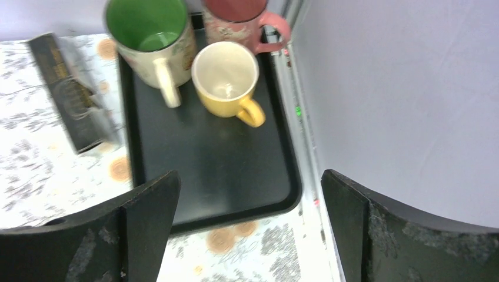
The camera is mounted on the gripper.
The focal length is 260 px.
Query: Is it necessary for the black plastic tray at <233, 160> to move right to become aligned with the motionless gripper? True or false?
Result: True
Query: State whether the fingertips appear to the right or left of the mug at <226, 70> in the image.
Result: Right
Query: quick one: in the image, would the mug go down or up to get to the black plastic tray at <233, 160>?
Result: Down
